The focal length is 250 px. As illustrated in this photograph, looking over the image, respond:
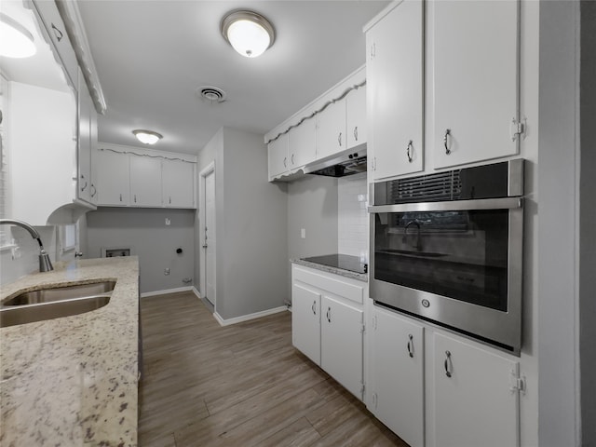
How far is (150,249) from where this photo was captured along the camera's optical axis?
4289 mm

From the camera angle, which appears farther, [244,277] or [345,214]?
[244,277]

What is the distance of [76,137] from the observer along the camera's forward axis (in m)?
1.67

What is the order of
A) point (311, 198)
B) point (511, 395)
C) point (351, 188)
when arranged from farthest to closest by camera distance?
1. point (311, 198)
2. point (351, 188)
3. point (511, 395)

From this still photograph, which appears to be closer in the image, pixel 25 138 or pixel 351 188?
pixel 25 138

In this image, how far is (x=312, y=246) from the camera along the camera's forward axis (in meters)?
3.12

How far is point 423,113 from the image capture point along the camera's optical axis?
1.25 meters

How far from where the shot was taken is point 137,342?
0.76 metres

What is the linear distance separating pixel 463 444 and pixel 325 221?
2118 mm

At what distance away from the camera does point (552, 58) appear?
0.94m

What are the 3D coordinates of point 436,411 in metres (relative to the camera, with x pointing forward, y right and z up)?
(1.22, 0.69, -0.93)

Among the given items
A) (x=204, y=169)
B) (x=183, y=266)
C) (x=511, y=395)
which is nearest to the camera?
(x=511, y=395)

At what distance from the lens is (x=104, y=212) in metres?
3.97

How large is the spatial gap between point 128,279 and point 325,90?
2197 mm

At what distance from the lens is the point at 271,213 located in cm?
343

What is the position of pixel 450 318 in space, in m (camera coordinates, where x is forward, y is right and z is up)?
(1.14, 0.71, -0.44)

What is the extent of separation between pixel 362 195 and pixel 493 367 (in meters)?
1.67

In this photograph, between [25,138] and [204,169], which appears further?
[204,169]

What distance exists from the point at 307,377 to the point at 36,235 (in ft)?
6.73

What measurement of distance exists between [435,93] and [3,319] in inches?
90.4

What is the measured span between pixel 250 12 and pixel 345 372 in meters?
2.40

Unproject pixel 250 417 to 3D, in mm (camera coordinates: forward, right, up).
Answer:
(1618, -316, -1281)

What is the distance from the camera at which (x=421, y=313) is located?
1.25 metres
